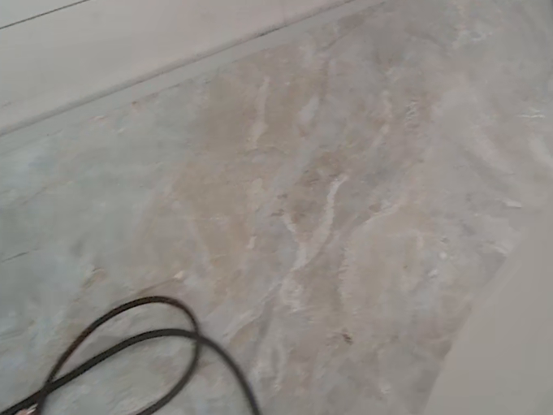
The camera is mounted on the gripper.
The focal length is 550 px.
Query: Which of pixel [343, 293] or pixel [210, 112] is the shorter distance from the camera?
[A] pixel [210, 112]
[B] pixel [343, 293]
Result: B
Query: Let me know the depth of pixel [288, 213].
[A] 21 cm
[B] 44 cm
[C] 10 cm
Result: B
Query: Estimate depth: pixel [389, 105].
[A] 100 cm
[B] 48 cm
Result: B
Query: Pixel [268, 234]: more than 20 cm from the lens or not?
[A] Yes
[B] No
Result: A
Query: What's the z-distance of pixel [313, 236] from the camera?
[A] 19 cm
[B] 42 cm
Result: B
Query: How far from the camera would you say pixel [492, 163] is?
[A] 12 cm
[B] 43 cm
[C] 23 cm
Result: B
